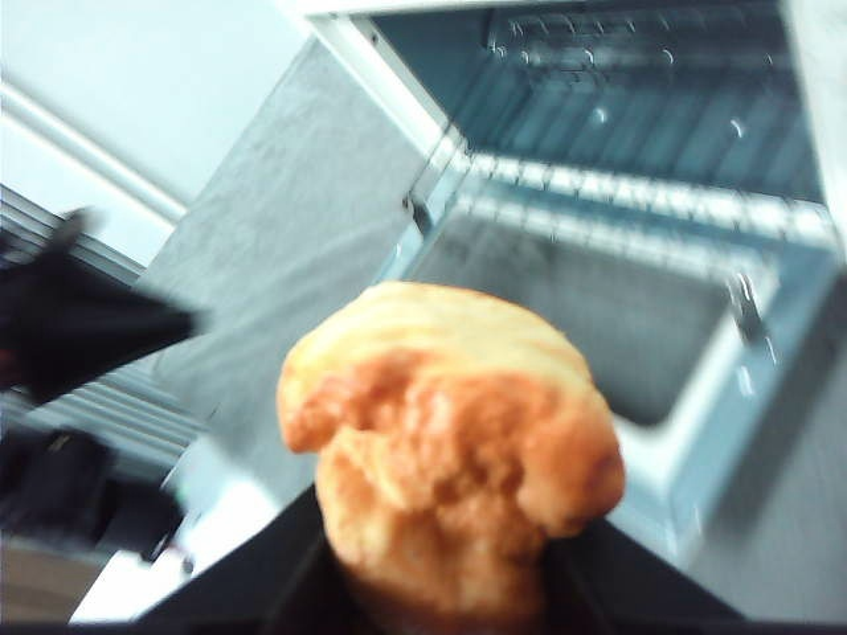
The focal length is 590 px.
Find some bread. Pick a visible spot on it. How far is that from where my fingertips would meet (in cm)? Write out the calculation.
Where the fingertips would meet: at (438, 458), depth ≈ 12.3 cm
Bread: at (454, 416), depth ≈ 7.3 cm
Ahead = object depth - fingertip depth = 7.3 - 12.3 = -5.0 cm
Right of the fingertips ≈ 0.2 cm
Down from the fingertips ≈ -1.7 cm
Total distance = sqrt(ahead^2 + right^2 + down^2) = sqrt((-5.0)^2 + 0.2^2 + (-1.7)^2) = 5.3 cm
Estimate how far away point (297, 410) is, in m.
0.08
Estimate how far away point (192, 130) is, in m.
1.44
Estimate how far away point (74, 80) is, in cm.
125.6
